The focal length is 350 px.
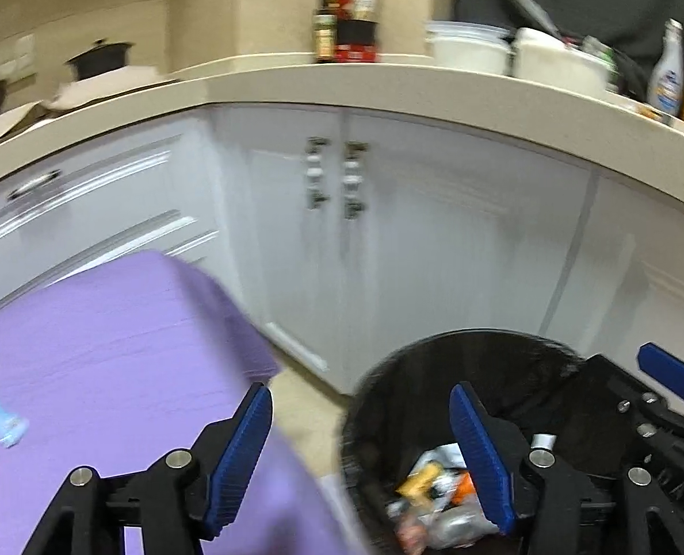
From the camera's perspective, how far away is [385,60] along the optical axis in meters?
0.94

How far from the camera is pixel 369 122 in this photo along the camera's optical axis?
451 millimetres

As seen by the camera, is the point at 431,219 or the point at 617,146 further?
the point at 431,219

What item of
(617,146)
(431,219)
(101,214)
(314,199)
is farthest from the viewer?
(101,214)

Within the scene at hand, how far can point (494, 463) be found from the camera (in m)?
0.07

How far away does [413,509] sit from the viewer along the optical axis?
0.962 ft

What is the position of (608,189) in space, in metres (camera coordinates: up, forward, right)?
(0.094, 0.274, 0.263)

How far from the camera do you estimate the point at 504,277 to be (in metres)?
0.41

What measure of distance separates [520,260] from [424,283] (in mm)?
155

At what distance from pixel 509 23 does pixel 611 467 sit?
1.01 meters

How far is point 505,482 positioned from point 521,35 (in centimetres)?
64.9

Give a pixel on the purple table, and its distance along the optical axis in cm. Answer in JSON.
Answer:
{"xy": [91, 344], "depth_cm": 22.6}

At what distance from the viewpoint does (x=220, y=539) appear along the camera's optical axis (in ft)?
0.40

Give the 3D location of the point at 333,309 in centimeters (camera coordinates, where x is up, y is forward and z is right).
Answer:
(-6.2, 69.7, -1.6)

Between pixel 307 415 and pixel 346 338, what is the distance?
28.4 cm

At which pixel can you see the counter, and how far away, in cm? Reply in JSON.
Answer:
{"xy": [476, 85], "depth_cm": 30.3}

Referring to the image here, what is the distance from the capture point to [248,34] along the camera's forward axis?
2.371 feet

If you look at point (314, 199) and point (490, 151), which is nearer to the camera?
point (490, 151)

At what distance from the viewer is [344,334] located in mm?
705

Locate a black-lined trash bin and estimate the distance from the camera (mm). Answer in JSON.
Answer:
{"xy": [378, 384], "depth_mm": 302}
